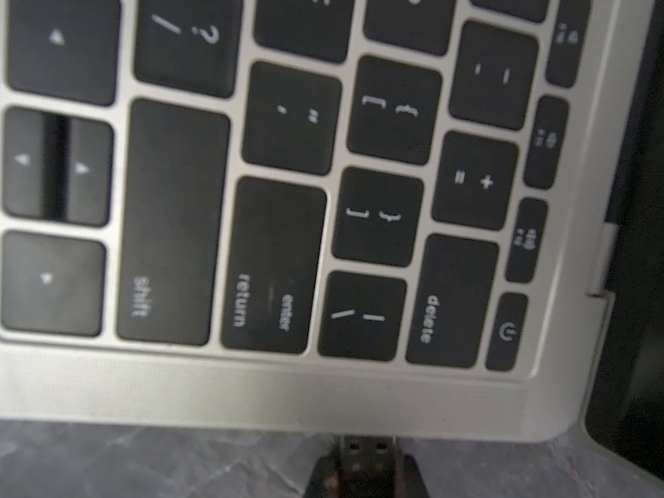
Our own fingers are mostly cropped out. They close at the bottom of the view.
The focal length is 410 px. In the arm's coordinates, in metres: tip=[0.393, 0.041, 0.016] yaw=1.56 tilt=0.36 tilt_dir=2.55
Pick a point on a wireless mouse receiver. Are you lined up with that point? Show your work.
Wireless mouse receiver: pixel (367, 456)
Where the gripper would land: (359, 484)
Error right in the image ~ 0.002 m
Error up in the image ~ 0.007 m
Image right, in the arm's axes = (cos(yaw), sin(yaw)) = (cos(1.56), sin(1.56)) = (0.011, 1.000)
Image up, in the arm's axes = (-sin(yaw), cos(yaw)) = (-1.000, 0.011)
Move = error right * image right + error up * image up = 0.002 * (0.011, 1.000) + 0.007 * (-1.000, 0.011) = (-0.007, 0.002) m
Target = tip + move = (0.393, 0.041) + (-0.007, 0.002) = (0.386, 0.043) m
Distance to move = sqrt((-0.007)**2 + 0.002**2) = 0.007 m
Lined up (within 0.02 m)? 0.007 < 0.02, so yes
